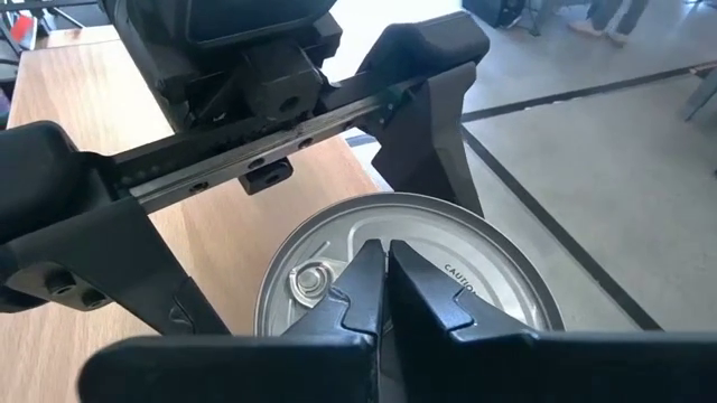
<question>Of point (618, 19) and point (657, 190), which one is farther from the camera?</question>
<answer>Point (618, 19)</answer>
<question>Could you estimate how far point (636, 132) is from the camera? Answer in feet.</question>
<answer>6.8 feet</answer>
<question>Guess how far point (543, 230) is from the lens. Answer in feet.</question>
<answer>5.1 feet</answer>
